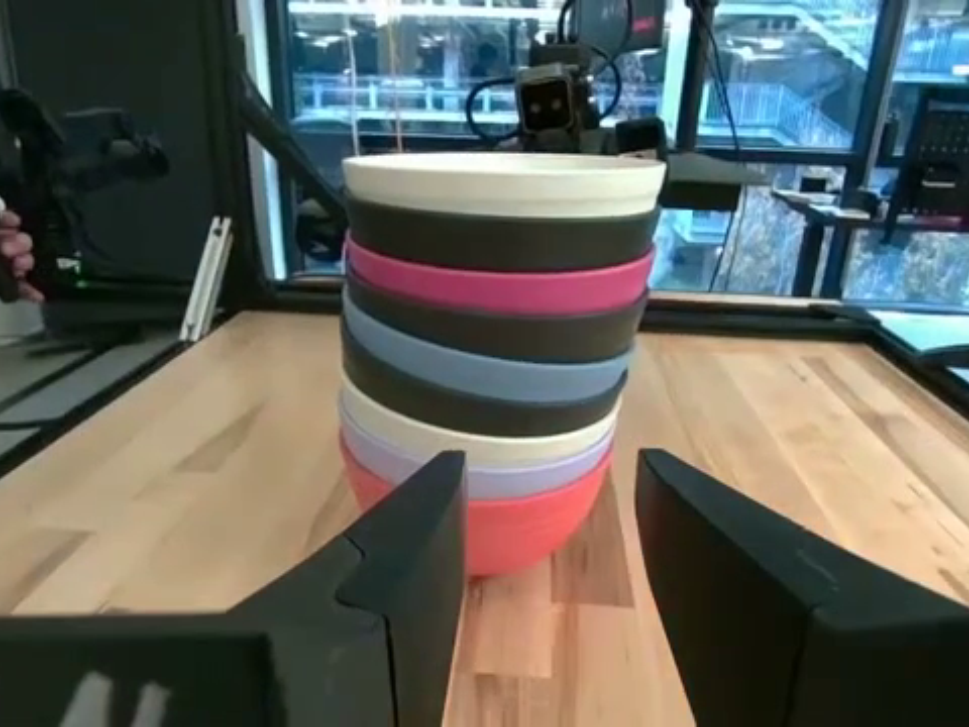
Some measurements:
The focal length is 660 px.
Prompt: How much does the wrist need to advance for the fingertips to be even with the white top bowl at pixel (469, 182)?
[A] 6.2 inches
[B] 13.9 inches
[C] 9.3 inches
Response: A

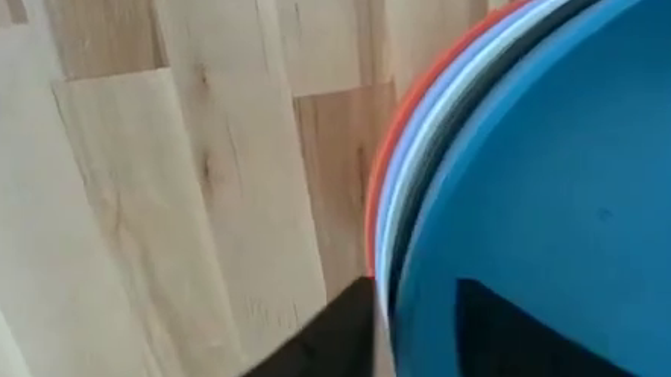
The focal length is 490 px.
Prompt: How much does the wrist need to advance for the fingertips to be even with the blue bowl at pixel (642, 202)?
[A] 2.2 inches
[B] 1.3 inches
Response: B

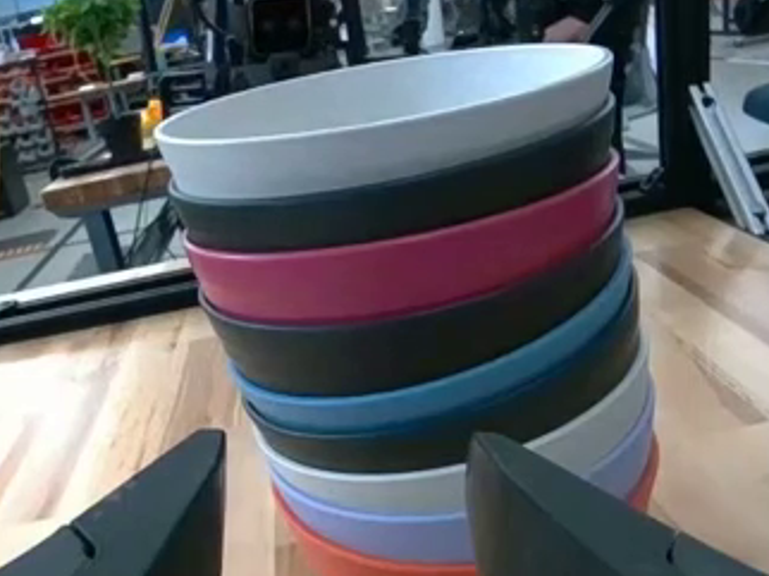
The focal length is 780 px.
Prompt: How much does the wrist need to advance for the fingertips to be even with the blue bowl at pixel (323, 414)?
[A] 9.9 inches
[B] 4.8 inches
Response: B

